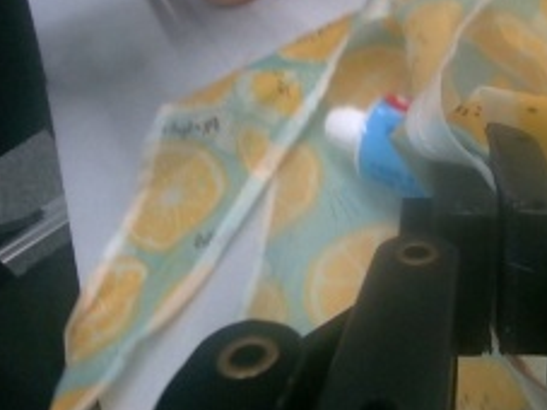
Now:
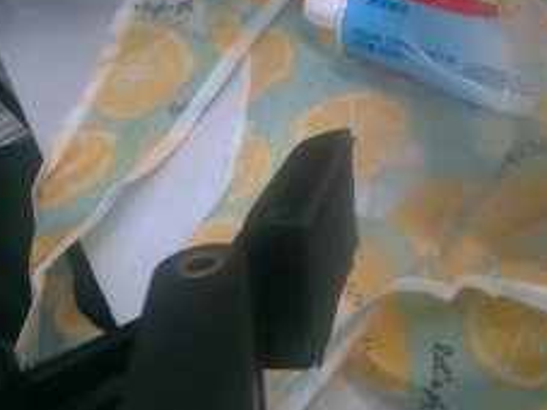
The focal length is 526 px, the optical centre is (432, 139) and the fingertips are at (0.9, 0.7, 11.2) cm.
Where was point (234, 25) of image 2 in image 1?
[263, 140]
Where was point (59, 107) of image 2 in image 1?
[102, 232]
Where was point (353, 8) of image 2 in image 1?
[370, 138]
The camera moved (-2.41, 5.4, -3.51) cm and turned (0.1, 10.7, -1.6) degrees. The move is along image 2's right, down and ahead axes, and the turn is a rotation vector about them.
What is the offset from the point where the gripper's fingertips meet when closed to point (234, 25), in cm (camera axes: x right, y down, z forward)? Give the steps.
Same point in image 1: (263, 140)
Lens distortion: small
Corrected for the turn = (263, 140) rotated by (-0.1, -10.7, 1.6) degrees = (146, 134)
Shift in y = 134 - 25 = 109 px
Pixels from centre = 134 - 139 = -5 px
Depth = (focal length * move down - pixels from centre * move ahead) / shift = (526 * 5.4 - (-5) * (-3.51)) / 109 = (2840.4 - 17.55) / 109 = 2822.85 / 109 = 25.9 cm
Right of the camera = (x - centre x) * depth / focal length = (234 - 432) * 25.9 / 526 = -9.7 cm
Down from the camera = (y - centre y) * depth / focal length = (25 - 139) * 25.9 / 526 = -5.6 cm
From the fingertips = (right, down, depth) - fingertips = (-9.7, -5.6, 25.9) - (0.9, 0.7, 11.2) = (-10.6, -6.3, 14.7) cm
Would closing now pinch that exact spot? no
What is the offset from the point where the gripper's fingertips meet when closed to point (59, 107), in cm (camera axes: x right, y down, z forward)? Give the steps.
Same point in image 1: (102, 232)
Lens distortion: small
Corrected for the turn = (102, 232) rotated by (-0.1, -10.7, 1.6) degrees = (-58, 235)
Shift in y = 235 - 107 = 128 px
Pixels from centre = 235 - 139 = 96 px
Depth = (focal length * move down - pixels from centre * move ahead) / shift = (526 * 5.4 - 96 * (-3.51)) / 128 = (2840.4 - (-336.96)) / 128 = 3177.36 / 128 = 24.8 cm
Right of the camera ~ -17.8 cm
Down from the camera ~ -1.5 cm
From the fingertips = (right, down, depth) - fingertips = (-17.8, -1.5, 24.8) - (0.9, 0.7, 11.2) = (-18.7, -2.2, 13.6) cm
Would closing now pinch that exact spot? no
